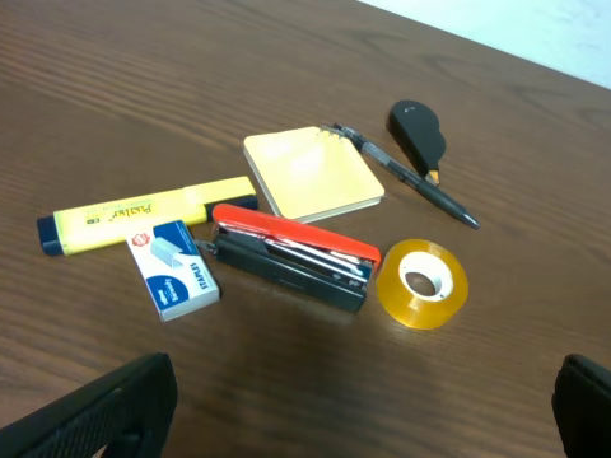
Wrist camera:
Input: Sweeping across the image from its right edge, which of the red-and-black stapler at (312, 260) or the tape roll would the gripper draw level with first?
Output: the tape roll
Input: To keep a tool well away from the tape roll, on which side of the red-and-black stapler should it wait, right or left in the image?
Output: left
